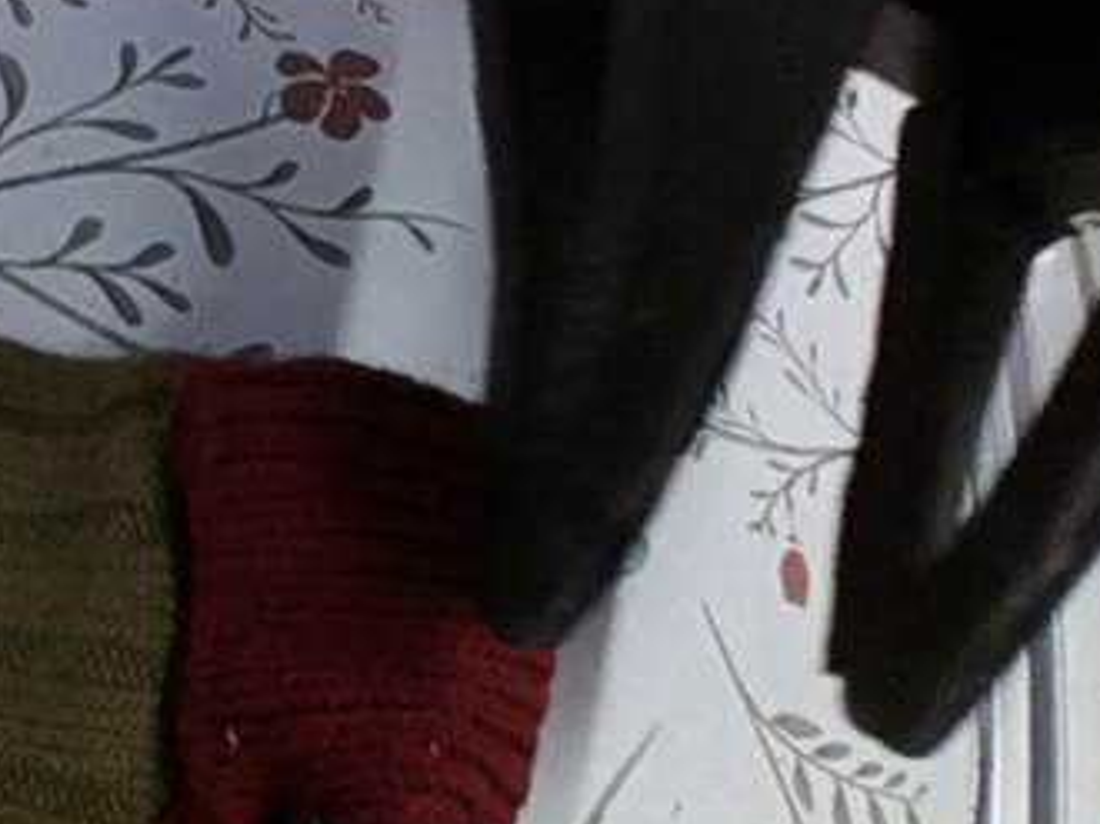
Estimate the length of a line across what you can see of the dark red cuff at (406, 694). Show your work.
True span ~ 3.3 cm
Endpoints: (180, 681), (546, 703)
Span in pixels = sqrt((546 - 180)**2 + (703 - 681)**2) = 367 px
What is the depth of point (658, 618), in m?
0.137
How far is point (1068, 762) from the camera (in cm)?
15.1
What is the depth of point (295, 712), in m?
0.089
